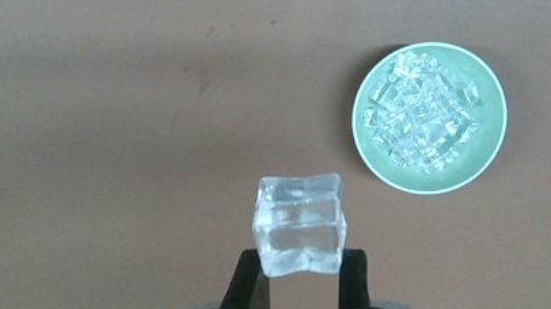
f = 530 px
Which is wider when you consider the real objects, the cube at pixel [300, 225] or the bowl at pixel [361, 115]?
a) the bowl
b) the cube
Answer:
a)
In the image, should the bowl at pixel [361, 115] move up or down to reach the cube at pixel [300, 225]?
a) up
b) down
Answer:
b)
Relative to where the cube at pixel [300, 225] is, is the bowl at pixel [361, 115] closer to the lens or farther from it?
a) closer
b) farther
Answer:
b)
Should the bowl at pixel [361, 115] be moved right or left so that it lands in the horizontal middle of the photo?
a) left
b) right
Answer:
a)
